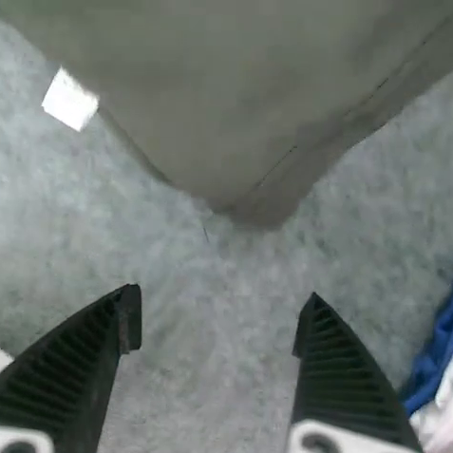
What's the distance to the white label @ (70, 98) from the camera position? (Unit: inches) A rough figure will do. 6
